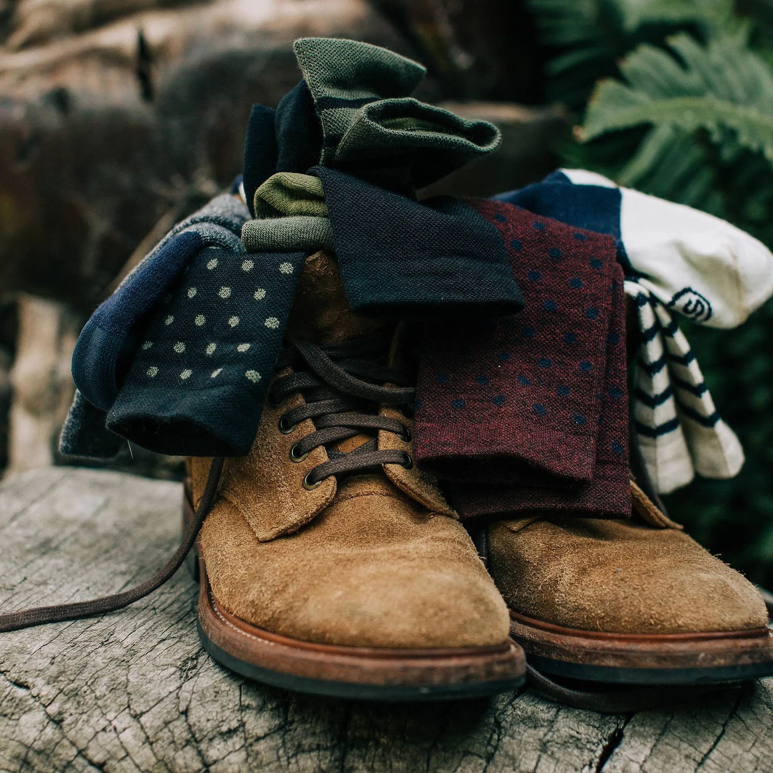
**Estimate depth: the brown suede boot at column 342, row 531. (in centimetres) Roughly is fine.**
42 centimetres.

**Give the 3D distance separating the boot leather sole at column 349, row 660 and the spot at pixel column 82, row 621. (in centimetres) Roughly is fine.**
15 centimetres.

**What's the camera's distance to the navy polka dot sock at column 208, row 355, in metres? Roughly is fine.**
0.43 metres.

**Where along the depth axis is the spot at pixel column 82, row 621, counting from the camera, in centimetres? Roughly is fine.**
46 centimetres.

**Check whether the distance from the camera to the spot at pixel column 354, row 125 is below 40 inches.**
Yes.

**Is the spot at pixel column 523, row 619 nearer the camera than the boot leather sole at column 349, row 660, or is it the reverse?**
The boot leather sole at column 349, row 660.

